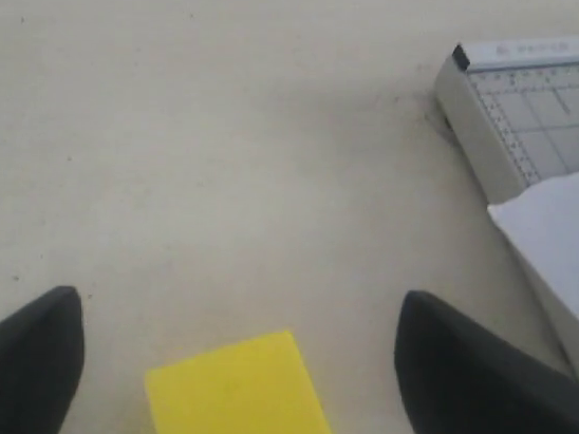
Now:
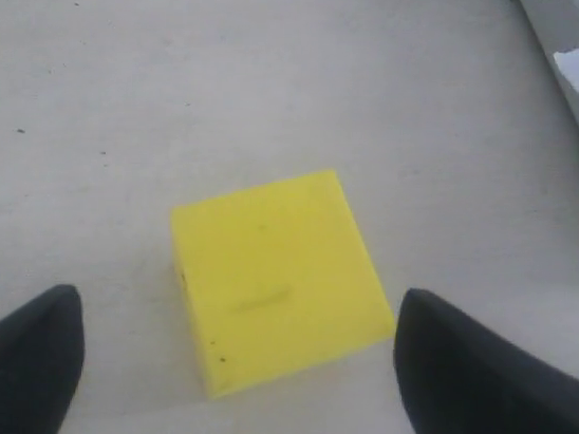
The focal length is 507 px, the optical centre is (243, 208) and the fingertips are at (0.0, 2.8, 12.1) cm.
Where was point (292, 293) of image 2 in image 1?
out of view
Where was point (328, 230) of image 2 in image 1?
[286, 391]
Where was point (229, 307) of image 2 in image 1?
out of view
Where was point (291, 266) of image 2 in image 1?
[253, 426]
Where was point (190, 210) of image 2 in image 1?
[163, 373]
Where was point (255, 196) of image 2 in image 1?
[221, 358]
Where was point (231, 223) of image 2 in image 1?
[200, 384]
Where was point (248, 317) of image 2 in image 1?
out of view
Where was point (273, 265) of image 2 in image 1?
[237, 425]
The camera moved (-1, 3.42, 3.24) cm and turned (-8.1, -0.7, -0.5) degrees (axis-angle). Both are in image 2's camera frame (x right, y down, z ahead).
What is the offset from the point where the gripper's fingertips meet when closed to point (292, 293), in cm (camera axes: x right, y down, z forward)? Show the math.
Same point in image 1: out of view, so can't triangulate
Estimated depth ≈ 16.3 cm
Right of the camera = (x − centre x) × depth ÷ focal length = (292 − 243) × 16.3 ÷ 507 = 1.6 cm
Down from the camera = (y − centre y) × depth ÷ focal length = (293 − 208) × 16.3 ÷ 507 = 2.7 cm
From the fingertips = (right, down, depth) − fingertips = (1.6, 2.7, 16.3) − (0.0, 2.8, 12.1) = (1.6, -0.1, 4.2) cm
Between the fingers? no
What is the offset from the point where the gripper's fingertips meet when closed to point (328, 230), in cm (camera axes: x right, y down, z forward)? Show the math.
Same point in image 1: (286, 391)
Lens distortion: small
Without the rotation = (286, 391) rotated by (8.1, 0.7, 0.5) degrees = (289, 314)
Disparity in y = 314 − 230 = 84 px
Pixels from centre = 314 − 208 = 106 px
Depth = (focal length × move down − pixels from centre × move ahead) ÷ disparity = (507 × 3.42 − 106 × 3.24) ÷ 84 = (1733.94 − 343.44) ÷ 84 = 1390.5 ÷ 84 = 16.6 cm
Right of the camera = (x − centre x) × depth ÷ focal length = (328 − 243) × 16.6 ÷ 507 = 2.8 cm
Down from the camera = (y − centre y) × depth ÷ focal length = (230 − 208) × 16.6 ÷ 507 = 0.7 cm
From the fingertips = (right, down, depth) − fingertips = (2.8, 0.7, 16.6) − (0.0, 2.8, 12.1) = (2.8, -2.1, 4.5) cm
Between the fingers? no
